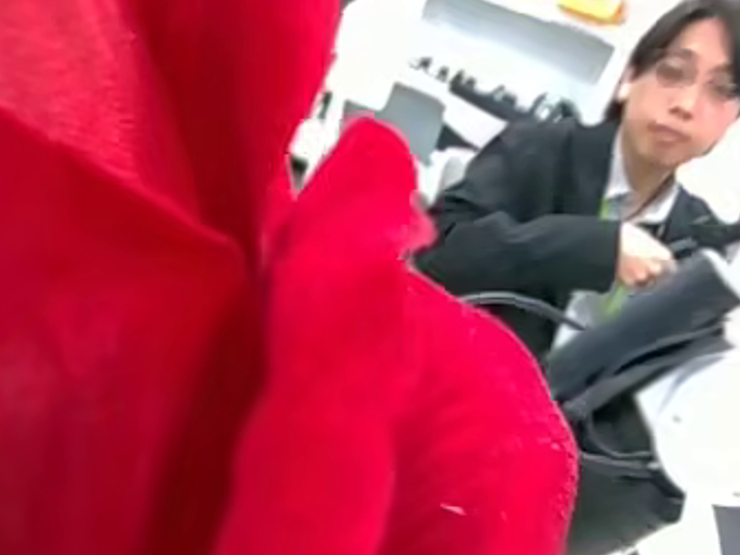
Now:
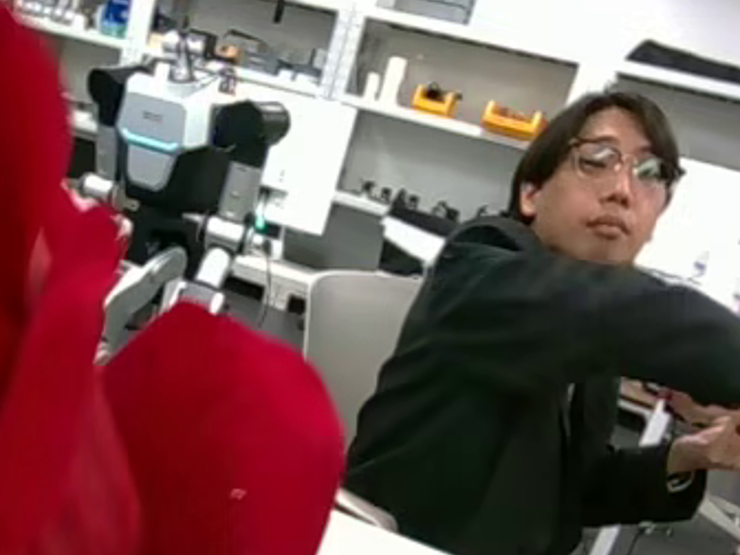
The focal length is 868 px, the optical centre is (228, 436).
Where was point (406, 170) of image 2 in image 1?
[466, 48]
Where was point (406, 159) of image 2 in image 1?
[467, 36]
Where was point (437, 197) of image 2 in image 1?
[495, 80]
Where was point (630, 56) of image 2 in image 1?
out of view
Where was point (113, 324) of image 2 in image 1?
hidden
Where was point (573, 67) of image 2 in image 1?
out of view
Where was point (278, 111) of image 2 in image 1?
out of view
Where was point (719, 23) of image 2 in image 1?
out of view
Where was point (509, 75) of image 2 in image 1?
out of view
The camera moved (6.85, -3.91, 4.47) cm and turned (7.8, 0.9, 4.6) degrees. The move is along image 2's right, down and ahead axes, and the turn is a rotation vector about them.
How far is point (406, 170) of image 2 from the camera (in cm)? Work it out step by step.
Match in image 1: (466, 48)
Lens distortion: small
With the camera's turn undone = (466, 48) rotated by (-7.8, -0.9, -4.6) degrees = (414, 168)
Shift in x = 414 − 406 = 8 px, too small to triangulate
Estimated depth ≈ 504.2 cm
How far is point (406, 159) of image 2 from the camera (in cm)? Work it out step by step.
Match in image 1: (467, 36)
Lens distortion: small
With the camera's turn undone = (467, 36) rotated by (-7.8, -0.9, -4.6) degrees = (414, 157)
Shift in x = 414 − 406 = 8 px, too small to triangulate
Estimated depth ≈ 503.1 cm
